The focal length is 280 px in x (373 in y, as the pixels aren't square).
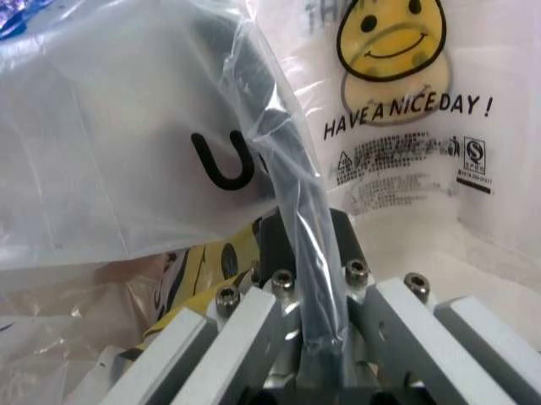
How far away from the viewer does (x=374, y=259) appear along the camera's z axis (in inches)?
16.46

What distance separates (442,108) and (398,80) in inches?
2.08

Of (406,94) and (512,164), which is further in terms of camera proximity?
(406,94)

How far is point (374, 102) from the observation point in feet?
1.102

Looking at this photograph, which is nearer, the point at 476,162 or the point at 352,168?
the point at 476,162

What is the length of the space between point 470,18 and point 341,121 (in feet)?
0.487

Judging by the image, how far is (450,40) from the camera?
254 mm

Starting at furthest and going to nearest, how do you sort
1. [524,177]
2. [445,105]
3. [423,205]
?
1. [423,205]
2. [445,105]
3. [524,177]

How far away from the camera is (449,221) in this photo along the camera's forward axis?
1.092ft

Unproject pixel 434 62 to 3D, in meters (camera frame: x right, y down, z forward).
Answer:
(0.172, -0.110, 0.279)

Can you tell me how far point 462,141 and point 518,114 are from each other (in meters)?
0.059

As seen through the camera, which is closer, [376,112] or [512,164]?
[512,164]

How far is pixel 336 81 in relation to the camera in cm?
33.5

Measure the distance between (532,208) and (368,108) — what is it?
0.574 ft

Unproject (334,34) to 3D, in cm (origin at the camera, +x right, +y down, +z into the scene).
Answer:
(7.8, -14.9, 31.8)

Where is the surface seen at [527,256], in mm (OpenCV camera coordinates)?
(252, 37, 263)

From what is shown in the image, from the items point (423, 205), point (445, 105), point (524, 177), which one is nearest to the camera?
point (524, 177)

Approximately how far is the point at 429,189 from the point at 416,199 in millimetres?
21

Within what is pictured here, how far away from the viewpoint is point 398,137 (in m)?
0.338

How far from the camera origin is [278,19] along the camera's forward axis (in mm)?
304

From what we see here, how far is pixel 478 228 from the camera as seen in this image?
0.296 metres

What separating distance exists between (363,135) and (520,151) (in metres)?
0.156

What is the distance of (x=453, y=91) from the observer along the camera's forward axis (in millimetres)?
270
